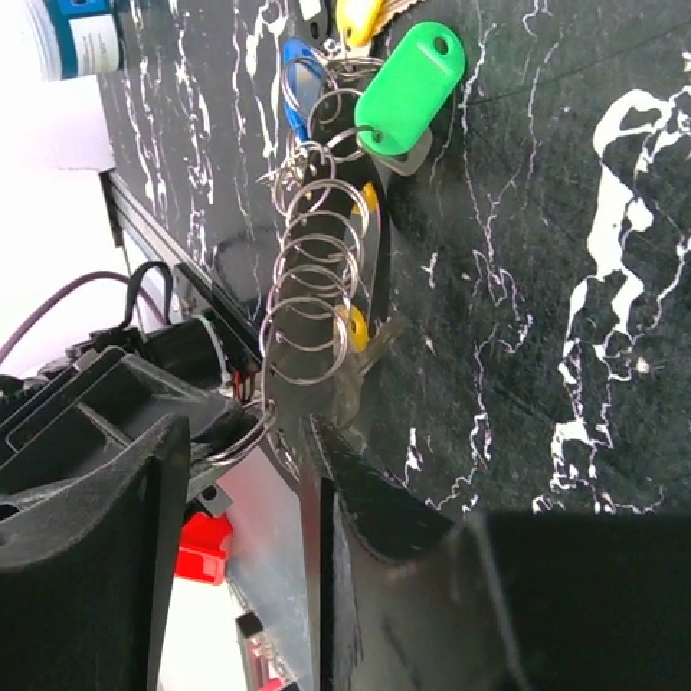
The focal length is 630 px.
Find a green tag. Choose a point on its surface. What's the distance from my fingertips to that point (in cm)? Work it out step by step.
Where the fingertips would meet: at (240, 426), depth ~ 14.9 cm
Green tag: at (418, 78), depth ~ 20.0 cm
Forward = object depth - fingertip depth = 20.0 - 14.9 = 5.1 cm
Right of the fingertips ~ 5.4 cm
Down from the fingertips ~ -10.6 cm
Distance = sqrt(forward**2 + right**2 + down**2) = sqrt(5.1**2 + 5.4**2 + (-10.6)**2) = 12.9 cm
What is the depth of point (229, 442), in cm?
16.0
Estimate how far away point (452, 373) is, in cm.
26.0
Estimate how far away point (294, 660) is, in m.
0.714
